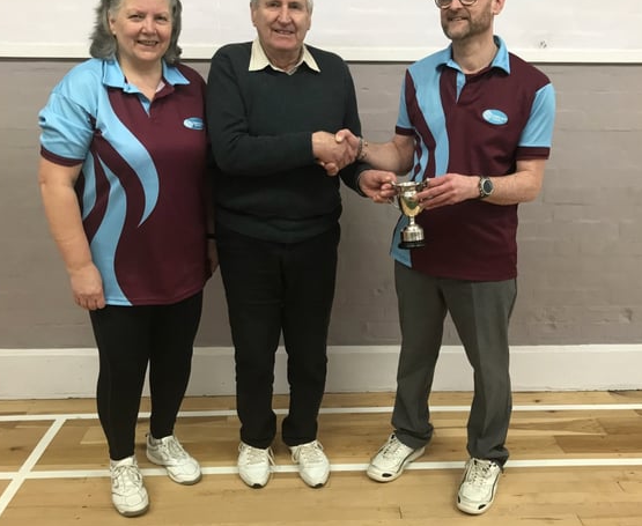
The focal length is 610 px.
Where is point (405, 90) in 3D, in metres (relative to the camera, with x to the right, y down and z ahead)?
(0.28, -0.57, 2.01)

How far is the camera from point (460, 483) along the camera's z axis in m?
2.11

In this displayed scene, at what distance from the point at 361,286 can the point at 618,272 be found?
116 centimetres

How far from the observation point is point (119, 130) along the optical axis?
66.6 inches

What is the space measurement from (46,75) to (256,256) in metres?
1.29

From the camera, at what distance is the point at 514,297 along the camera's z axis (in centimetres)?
199

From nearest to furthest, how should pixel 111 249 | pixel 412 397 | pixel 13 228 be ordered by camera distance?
pixel 111 249 → pixel 412 397 → pixel 13 228

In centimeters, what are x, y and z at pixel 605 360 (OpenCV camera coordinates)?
(130, 44, 282)

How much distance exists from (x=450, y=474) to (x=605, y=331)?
3.69 feet

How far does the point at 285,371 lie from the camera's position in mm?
2777

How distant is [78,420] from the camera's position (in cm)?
259

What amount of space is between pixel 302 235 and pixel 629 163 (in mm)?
1601

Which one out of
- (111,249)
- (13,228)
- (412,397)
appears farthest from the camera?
(13,228)

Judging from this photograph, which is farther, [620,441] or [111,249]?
[620,441]

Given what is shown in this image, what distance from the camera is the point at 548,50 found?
2505 millimetres

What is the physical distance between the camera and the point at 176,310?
1.94 meters

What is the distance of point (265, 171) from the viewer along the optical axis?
1806 millimetres

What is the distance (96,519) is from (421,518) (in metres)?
1.04

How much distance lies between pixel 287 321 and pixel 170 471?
690mm

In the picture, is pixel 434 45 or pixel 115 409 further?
pixel 434 45

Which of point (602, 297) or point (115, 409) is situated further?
point (602, 297)

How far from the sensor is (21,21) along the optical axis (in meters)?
2.41

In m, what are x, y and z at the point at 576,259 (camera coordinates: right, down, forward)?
(1.14, -0.02, 2.74)
